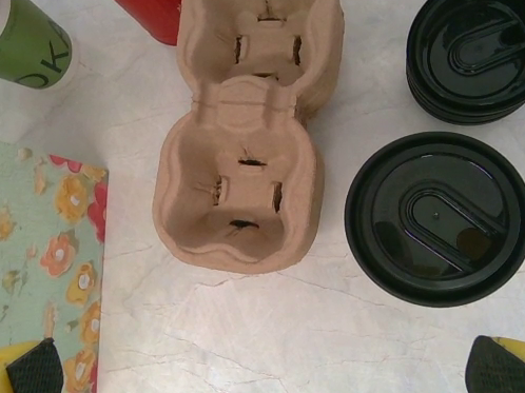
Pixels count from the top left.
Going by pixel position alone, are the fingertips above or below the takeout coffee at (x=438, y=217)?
Below
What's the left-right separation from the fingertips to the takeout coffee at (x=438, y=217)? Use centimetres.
Right: 8.6cm
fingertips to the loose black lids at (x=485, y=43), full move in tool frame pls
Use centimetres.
Right: 14.9cm, up: 4.8cm, forward: 22.4cm
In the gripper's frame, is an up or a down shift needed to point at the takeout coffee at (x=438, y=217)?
Down
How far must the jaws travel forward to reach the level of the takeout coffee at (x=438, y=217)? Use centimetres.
Approx. 10.9cm
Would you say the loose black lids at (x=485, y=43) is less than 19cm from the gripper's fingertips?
No
